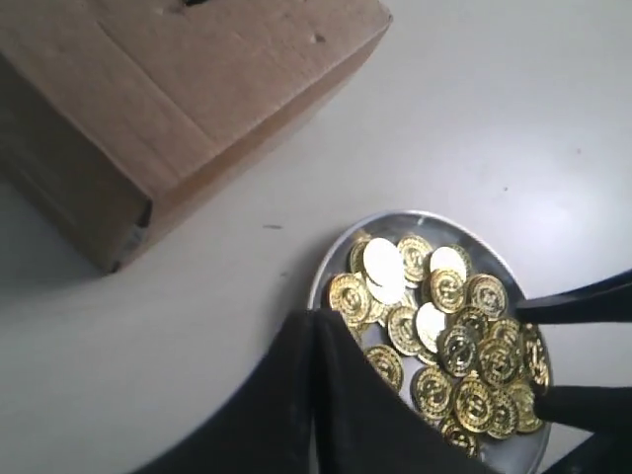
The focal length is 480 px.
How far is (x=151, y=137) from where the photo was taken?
0.623 feet

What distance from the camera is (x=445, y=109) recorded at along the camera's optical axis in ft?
1.472

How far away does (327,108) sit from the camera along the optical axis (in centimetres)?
38.3

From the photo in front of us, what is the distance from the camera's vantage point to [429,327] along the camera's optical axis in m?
0.342

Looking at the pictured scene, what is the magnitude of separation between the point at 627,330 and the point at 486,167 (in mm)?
195

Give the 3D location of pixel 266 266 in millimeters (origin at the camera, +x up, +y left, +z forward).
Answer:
(-33, 31, 309)

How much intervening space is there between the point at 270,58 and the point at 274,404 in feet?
0.619

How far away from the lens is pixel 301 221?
333mm

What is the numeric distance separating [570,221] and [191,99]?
39.9 cm

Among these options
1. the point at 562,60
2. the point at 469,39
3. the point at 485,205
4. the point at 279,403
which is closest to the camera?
the point at 279,403

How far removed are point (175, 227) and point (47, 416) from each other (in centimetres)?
11.2

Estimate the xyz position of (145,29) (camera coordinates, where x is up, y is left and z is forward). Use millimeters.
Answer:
(79, 72, 209)

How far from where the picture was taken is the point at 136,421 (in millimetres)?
246

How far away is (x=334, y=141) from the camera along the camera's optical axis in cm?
37.3

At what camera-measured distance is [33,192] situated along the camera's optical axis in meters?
0.243

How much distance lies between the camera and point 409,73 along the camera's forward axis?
44.4 centimetres

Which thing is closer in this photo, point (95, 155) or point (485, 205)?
point (95, 155)

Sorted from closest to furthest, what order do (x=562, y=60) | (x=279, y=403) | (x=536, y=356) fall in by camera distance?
1. (x=279, y=403)
2. (x=536, y=356)
3. (x=562, y=60)

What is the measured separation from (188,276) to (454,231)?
20.8cm

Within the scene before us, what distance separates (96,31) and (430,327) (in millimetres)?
270

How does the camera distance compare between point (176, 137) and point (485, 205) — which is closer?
point (176, 137)

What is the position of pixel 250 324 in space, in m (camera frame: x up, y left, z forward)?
(-0.065, 0.038, 0.290)

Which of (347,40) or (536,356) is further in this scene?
(536,356)
